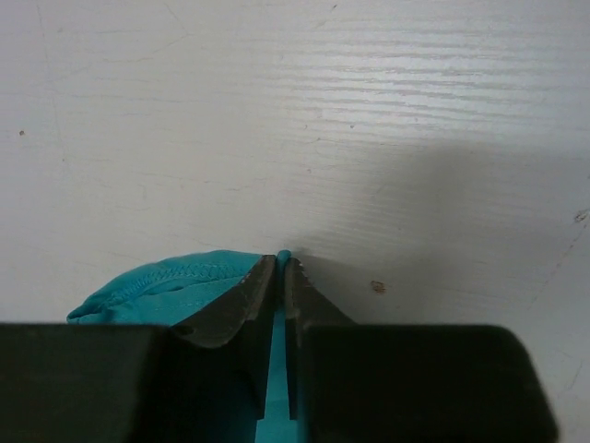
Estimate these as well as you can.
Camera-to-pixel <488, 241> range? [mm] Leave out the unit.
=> 130
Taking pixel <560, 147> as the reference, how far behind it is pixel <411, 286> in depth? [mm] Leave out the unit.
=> 26
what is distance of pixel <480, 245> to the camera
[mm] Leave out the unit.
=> 131
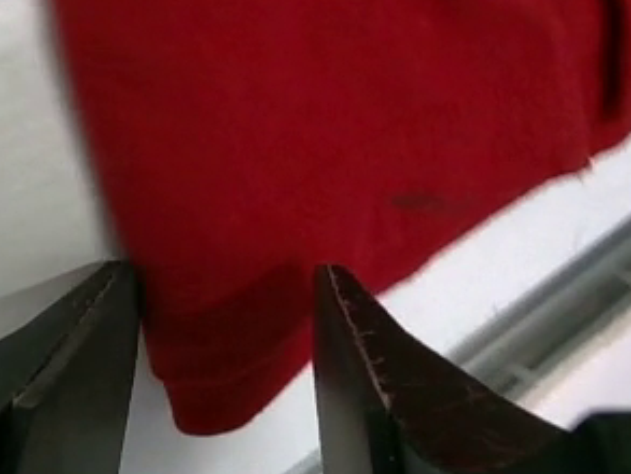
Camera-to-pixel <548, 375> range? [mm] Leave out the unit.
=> 247
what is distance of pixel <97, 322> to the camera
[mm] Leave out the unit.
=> 115
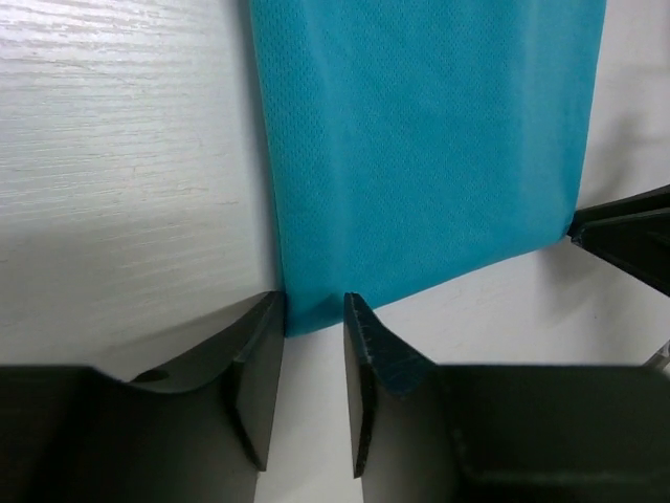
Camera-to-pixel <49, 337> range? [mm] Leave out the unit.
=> 110
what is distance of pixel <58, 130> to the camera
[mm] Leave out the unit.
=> 102
